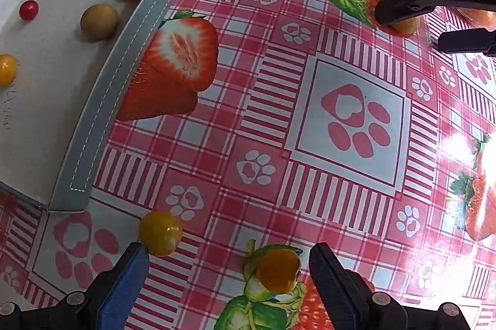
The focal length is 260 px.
Query: I'm about to grab the yellow tomato at column 159, row 232. How wide is it? Roughly is fine.
Result: 2 centimeters.
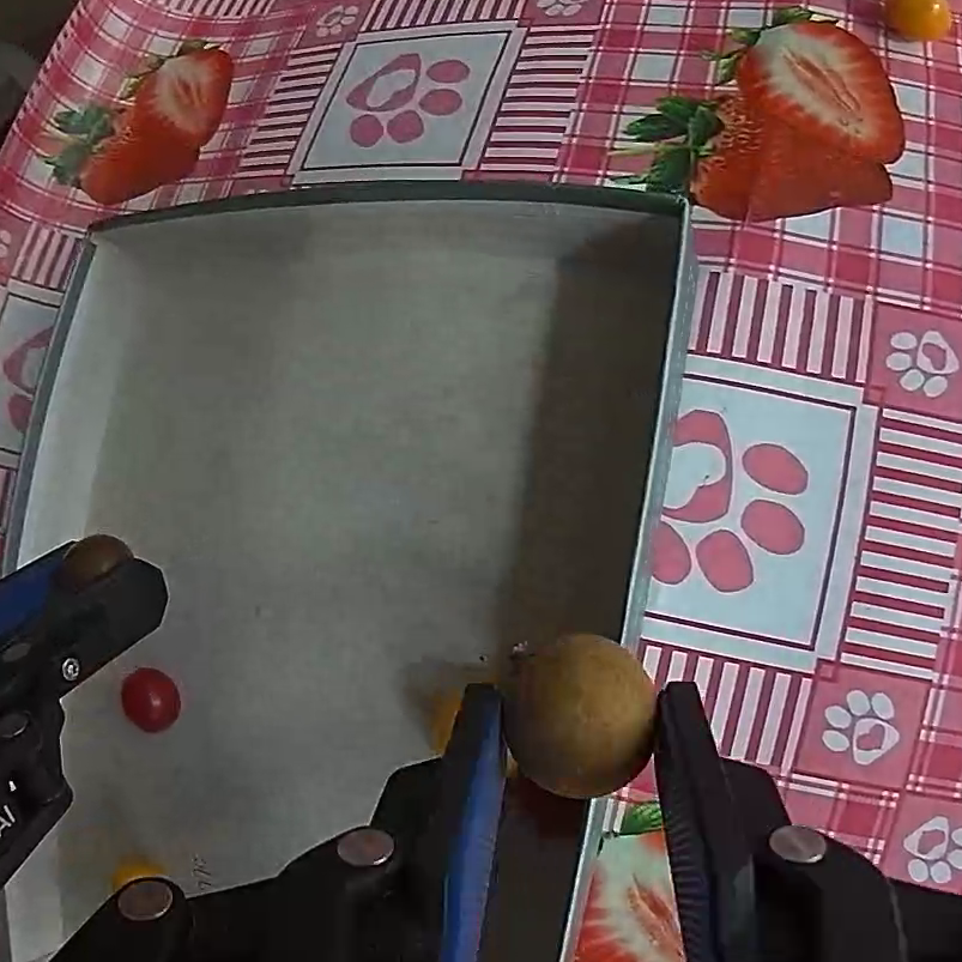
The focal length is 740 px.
Query: I'm about to grab the brown round fruit at column 584, row 696. How wide is it? Roughly is fine.
Result: 2 centimeters.
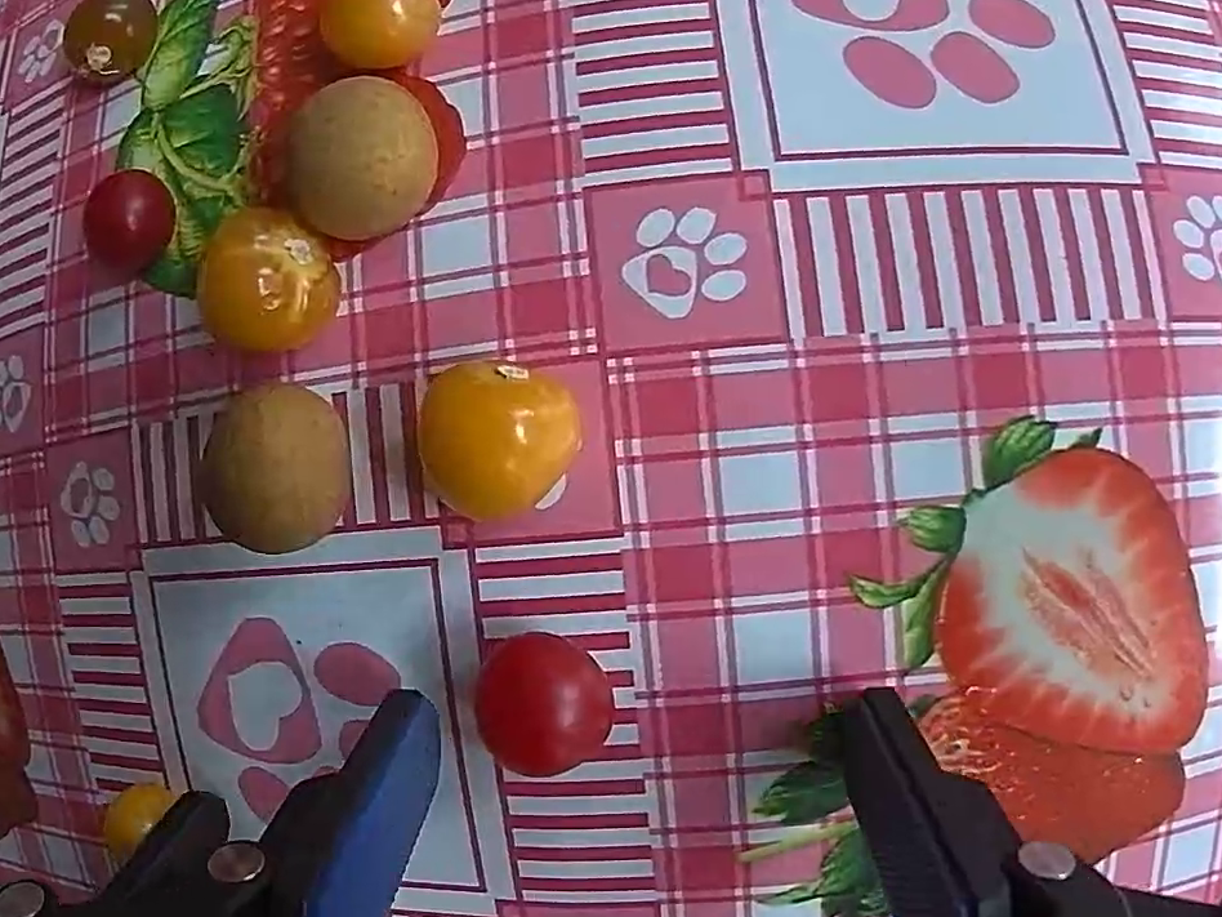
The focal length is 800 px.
Query: I'm about to grab the red cherry tomato at column 545, row 697. How wide is it? Roughly is fine.
Result: 2 centimeters.
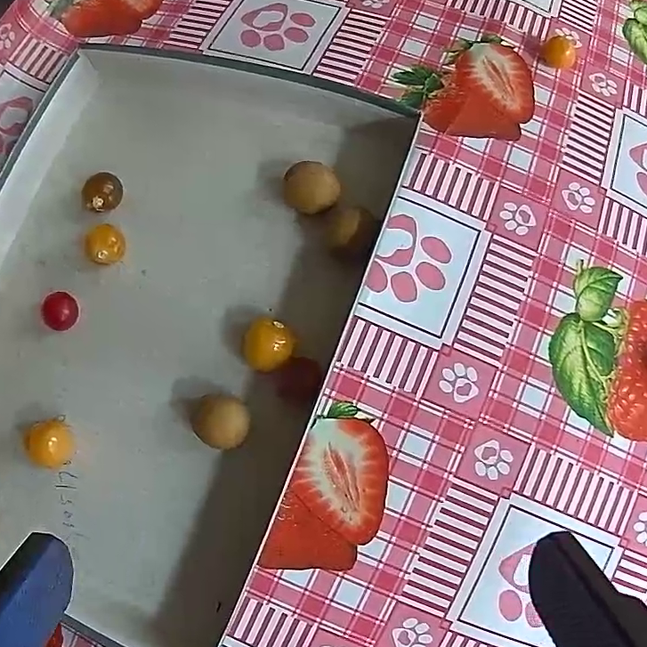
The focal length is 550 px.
Query: I'm about to grab the round brown fruit at column 310, row 186. How wide is it? Roughly is fine.
Result: 3 centimeters.
